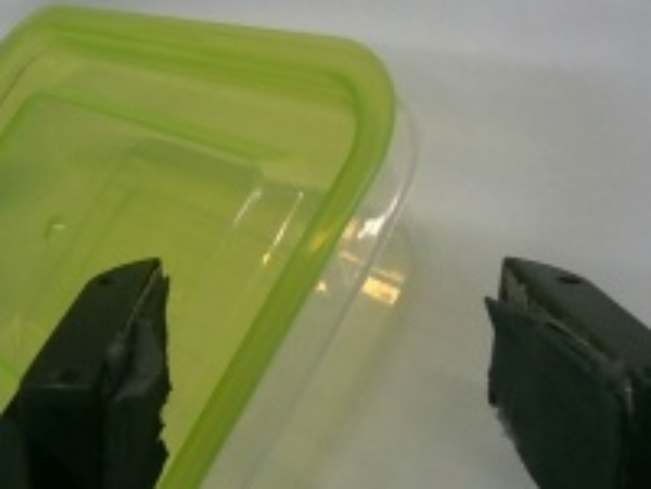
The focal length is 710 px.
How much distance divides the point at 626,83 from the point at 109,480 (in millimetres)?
140

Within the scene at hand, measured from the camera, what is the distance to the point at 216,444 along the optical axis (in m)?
0.114

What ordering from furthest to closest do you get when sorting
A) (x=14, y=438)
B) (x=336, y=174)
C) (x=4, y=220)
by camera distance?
(x=4, y=220), (x=336, y=174), (x=14, y=438)

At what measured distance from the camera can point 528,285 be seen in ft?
0.315

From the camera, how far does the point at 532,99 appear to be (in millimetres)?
171

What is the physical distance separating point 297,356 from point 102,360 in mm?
95

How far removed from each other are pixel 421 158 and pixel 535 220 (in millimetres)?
35

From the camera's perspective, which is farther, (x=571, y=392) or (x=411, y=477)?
(x=411, y=477)

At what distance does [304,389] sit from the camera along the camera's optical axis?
0.545ft

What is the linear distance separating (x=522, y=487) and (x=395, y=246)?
0.062 meters

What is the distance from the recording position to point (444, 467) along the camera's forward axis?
144 mm

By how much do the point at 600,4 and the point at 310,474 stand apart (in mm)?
129

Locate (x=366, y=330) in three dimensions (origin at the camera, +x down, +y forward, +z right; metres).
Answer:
(0.020, 0.166, 0.009)

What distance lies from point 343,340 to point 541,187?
56 mm

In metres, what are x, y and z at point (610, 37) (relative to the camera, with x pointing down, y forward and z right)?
(-0.047, 0.169, 0.065)

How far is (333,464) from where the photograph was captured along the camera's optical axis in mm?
156

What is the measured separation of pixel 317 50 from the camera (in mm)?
139

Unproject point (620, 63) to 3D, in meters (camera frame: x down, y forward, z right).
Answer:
(-0.040, 0.164, 0.065)

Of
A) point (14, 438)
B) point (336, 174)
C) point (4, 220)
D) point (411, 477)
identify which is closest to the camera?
point (14, 438)

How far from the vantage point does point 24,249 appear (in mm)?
182

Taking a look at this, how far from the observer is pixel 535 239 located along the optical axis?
156 mm

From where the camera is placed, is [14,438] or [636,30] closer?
[14,438]

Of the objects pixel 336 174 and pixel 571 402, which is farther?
pixel 336 174
